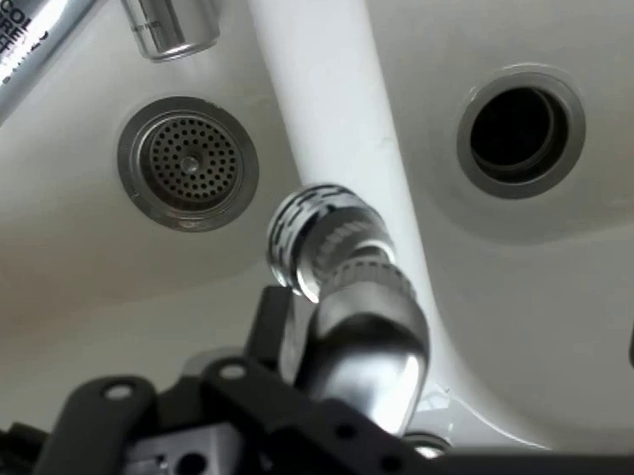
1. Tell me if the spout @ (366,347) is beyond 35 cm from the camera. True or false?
false
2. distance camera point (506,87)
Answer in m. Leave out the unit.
0.546
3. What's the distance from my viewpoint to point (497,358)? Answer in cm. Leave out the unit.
48.2
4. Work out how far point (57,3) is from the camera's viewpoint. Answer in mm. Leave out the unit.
426
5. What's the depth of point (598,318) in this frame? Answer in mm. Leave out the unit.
503
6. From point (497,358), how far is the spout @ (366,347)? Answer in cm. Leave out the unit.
36.9
